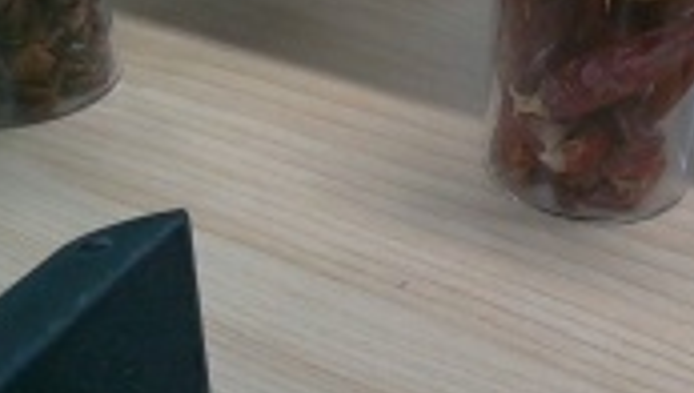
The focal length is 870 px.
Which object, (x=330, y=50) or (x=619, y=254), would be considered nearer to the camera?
(x=619, y=254)

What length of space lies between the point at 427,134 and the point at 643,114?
0.256ft

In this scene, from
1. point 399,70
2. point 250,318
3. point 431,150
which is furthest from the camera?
point 399,70

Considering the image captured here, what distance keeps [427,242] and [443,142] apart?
0.050 meters

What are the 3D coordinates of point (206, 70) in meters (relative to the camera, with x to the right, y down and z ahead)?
(-0.047, -0.044, 0.318)

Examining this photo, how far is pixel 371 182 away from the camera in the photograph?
26.3 cm

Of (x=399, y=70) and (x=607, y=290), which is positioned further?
(x=399, y=70)

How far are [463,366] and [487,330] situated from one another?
13mm

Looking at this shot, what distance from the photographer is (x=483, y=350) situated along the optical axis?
20.6 cm

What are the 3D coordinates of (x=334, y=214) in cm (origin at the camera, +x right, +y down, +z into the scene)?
(-0.2, 0.5, 25.1)

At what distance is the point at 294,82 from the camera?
31.0 cm

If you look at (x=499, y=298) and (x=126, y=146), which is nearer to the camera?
(x=499, y=298)

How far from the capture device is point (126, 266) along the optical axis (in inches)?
3.22

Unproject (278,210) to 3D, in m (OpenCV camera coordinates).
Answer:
(-0.018, 0.004, 0.253)

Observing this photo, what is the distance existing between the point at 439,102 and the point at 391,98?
16mm

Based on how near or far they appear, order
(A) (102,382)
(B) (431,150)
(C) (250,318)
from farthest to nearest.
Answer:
(B) (431,150)
(C) (250,318)
(A) (102,382)

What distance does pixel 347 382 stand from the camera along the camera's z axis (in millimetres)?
201

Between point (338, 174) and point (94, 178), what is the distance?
0.230 feet

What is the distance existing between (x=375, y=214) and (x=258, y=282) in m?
0.040

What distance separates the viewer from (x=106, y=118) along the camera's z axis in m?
0.297

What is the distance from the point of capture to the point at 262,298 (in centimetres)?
22.6

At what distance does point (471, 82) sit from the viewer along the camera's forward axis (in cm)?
30.8

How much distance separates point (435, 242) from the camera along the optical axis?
23.9 cm
